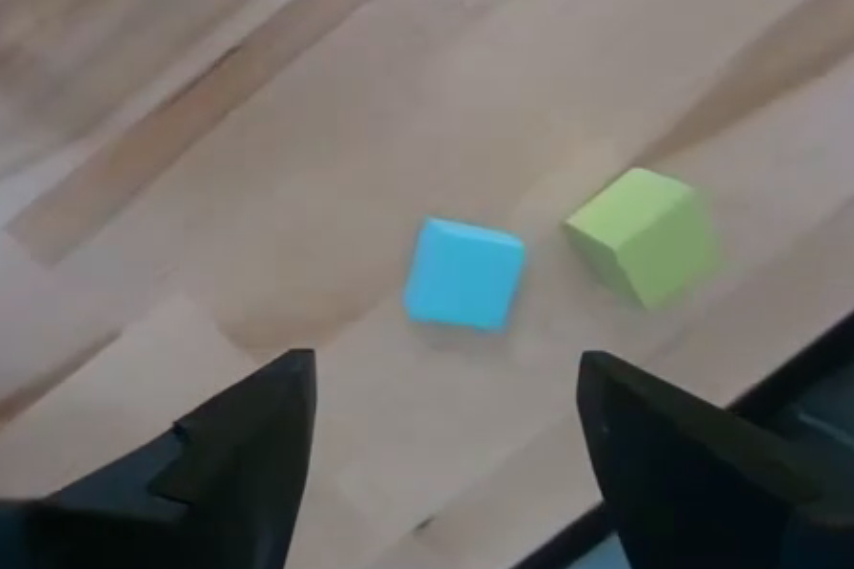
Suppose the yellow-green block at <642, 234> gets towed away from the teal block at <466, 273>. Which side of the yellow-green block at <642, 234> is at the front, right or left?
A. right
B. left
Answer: A.
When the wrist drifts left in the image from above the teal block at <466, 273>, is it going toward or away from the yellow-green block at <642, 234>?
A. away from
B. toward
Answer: A.
